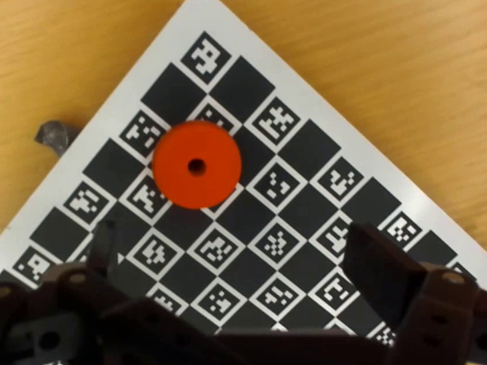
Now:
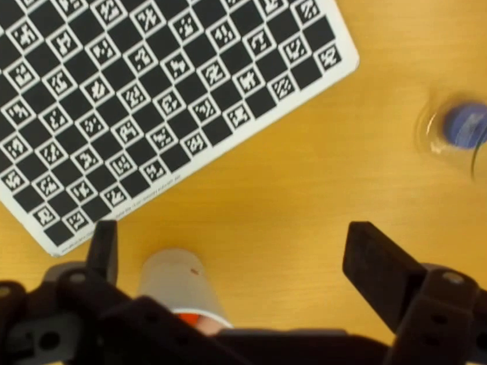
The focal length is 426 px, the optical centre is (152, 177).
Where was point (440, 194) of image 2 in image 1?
out of view
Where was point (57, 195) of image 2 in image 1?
out of view
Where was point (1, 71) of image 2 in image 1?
out of view
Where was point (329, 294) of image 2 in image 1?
out of view
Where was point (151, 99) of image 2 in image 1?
out of view
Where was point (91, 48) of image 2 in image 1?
hidden
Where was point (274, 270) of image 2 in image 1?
out of view
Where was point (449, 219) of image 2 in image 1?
out of view
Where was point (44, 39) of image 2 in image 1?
hidden
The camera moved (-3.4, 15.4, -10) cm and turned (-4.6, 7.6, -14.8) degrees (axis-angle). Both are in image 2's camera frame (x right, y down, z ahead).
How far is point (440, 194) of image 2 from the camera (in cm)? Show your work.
Same point in image 1: out of view, so can't triangulate
Depth by eye ≈ 37.1 cm
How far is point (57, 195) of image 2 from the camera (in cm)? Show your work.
Same point in image 1: out of view, so can't triangulate
Depth by eye ≈ 35.5 cm
